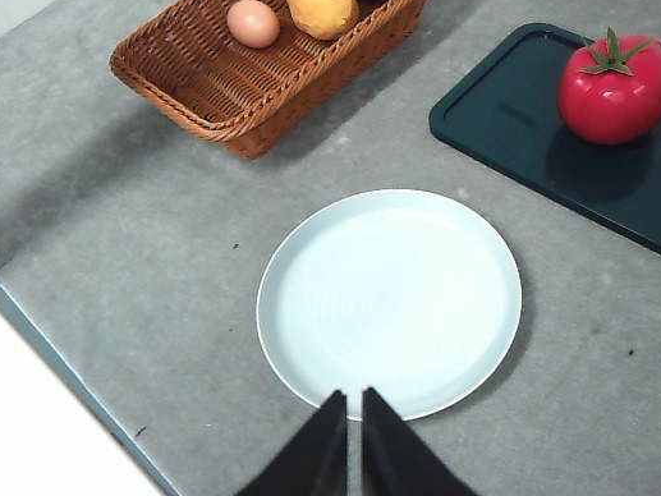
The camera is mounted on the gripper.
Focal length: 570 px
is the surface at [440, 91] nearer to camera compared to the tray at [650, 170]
No
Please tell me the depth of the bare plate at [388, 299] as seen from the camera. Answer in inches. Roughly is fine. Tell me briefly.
Approximately 16 in.
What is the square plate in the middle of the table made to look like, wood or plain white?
The plate is round rather than square, and it looks plain white.
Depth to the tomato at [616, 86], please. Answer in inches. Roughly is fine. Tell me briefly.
Around 16 in.
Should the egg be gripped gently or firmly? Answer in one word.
Gently
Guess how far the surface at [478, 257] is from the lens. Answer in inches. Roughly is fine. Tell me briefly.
I'd estimate 16 in.
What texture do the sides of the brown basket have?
A woven wicker texture
